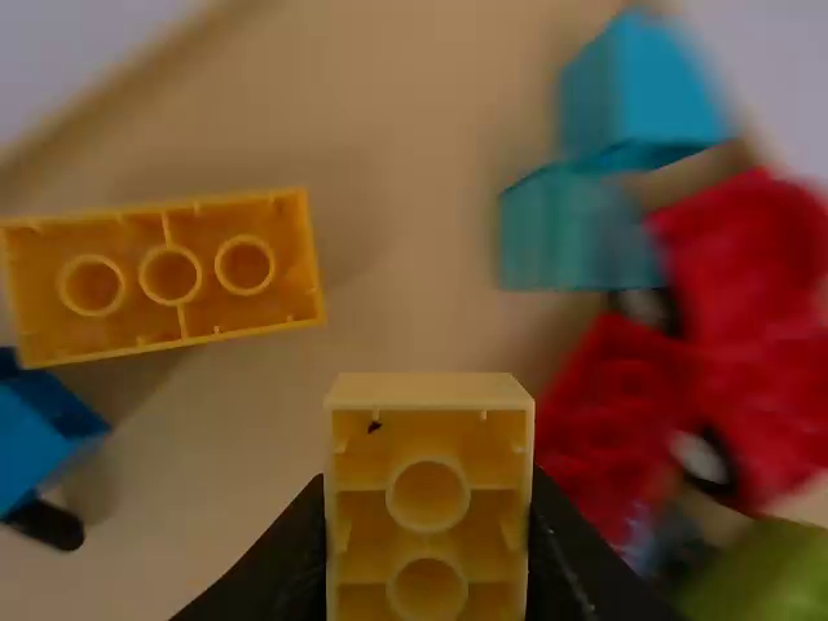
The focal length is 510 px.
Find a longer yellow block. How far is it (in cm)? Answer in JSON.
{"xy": [208, 304], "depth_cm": 12.3}
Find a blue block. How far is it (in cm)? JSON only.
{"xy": [27, 440], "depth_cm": 10.6}
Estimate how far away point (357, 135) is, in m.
0.148
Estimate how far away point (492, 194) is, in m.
0.156
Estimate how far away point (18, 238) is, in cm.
11.2
